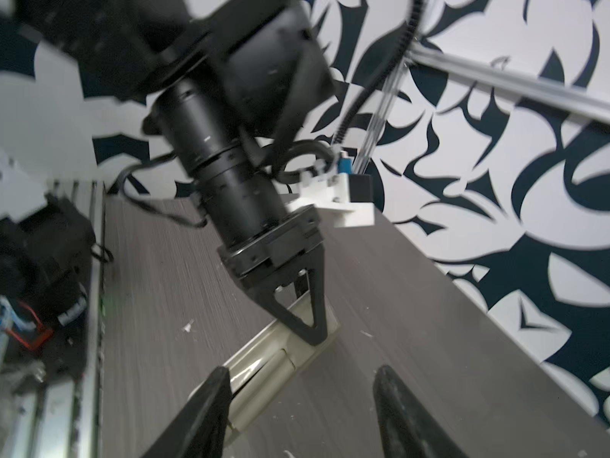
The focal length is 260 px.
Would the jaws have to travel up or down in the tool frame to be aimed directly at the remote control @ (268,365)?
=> Down.
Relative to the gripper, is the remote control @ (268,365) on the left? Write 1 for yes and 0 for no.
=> 1
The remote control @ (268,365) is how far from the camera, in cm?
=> Roughly 19.7 centimeters.
